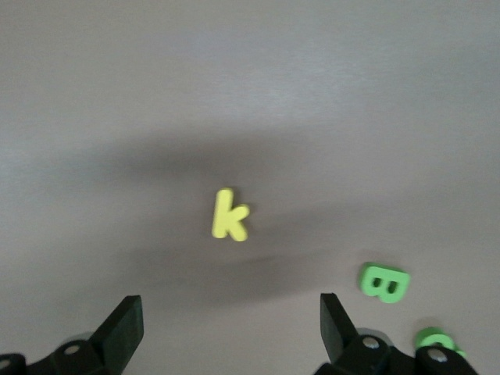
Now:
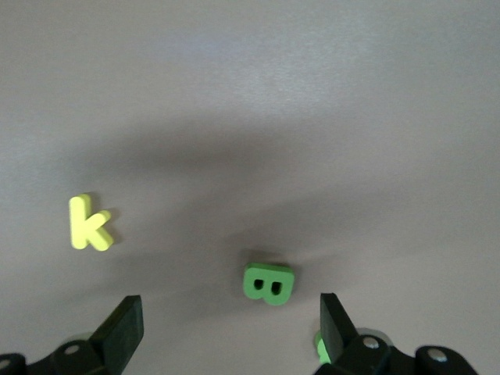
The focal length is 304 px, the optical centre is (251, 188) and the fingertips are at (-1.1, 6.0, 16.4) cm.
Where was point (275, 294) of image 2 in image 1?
[390, 292]
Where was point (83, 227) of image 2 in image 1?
[226, 218]
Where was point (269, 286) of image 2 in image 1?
[386, 285]
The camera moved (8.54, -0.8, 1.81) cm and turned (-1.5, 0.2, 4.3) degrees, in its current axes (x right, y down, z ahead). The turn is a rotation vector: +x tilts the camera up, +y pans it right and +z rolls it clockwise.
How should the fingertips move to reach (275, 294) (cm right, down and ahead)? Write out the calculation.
Match in image 1: (390, 292)
Lens distortion: small
Corrected for the turn = (390, 292) rotated by (1.5, -0.2, -4.3) degrees = (395, 273)
Disparity in x = 395 - 275 = 120 px
Pixels from centre = 395 - 251 = 144 px
Depth = (focal length * move right - pixels from centre * move ahead) / disparity = (304 * 8.54 - 144 * 1.81) / 120 = (2596.16 - 260.64) / 120 = 2335.52 / 120 = 19.5 cm
Right of the camera = (x - centre x) * depth / focal length = (275 - 251) * 19.5 / 304 = 1.5 cm
Down from the camera = (y - centre y) * depth / focal length = (294 - 188) * 19.5 / 304 = 6.8 cm
From the fingertips = (right, down, depth) - fingertips = (1.5, 6.8, 19.5) - (-1.1, 6.0, 16.4) = (2.6, 0.8, 3.1) cm
Is that point where the fingertips would close? no
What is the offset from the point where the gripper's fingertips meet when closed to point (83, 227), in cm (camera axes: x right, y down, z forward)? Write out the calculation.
Match in image 1: (226, 218)
Lens distortion: small
Corrected for the turn = (226, 218) rotated by (1.5, -0.2, -4.3) degrees = (227, 212)
Disparity in x = 227 - 83 = 144 px
Pixels from centre = 227 - 251 = -24 px
Depth = (focal length * move right - pixels from centre * move ahead) / disparity = (304 * 8.54 - (-24) * 1.81) / 144 = (2596.16 - (-43.44)) / 144 = 2639.6 / 144 = 18.3 cm
Right of the camera = (x - centre x) * depth / focal length = (83 - 251) * 18.3 / 304 = -10.1 cm
Down from the camera = (y - centre y) * depth / focal length = (227 - 188) * 18.3 / 304 = 2.3 cm
From the fingertips = (right, down, depth) - fingertips = (-10.1, 2.3, 18.3) - (-1.1, 6.0, 16.4) = (-9.0, -3.7, 1.9) cm
Is that point where the fingertips would close? no
